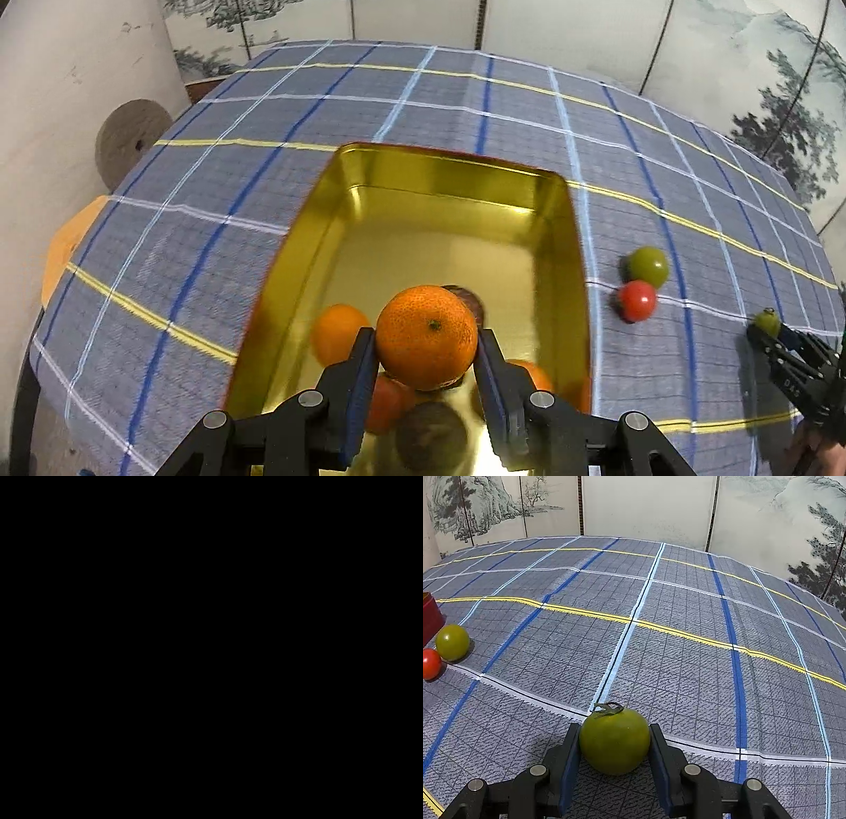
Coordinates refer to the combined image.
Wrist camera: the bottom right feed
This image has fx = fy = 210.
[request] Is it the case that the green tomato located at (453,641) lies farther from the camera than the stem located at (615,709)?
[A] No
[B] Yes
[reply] [B] Yes
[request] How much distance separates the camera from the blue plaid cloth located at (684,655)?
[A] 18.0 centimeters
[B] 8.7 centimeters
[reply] [A] 18.0 centimeters
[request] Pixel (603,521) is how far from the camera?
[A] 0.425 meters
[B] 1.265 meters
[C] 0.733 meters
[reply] [C] 0.733 meters
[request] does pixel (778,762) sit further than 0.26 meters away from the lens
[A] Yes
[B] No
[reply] [B] No
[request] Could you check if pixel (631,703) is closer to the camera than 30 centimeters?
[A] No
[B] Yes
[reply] [B] Yes
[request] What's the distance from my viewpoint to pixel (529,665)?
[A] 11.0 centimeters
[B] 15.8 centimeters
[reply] [B] 15.8 centimeters
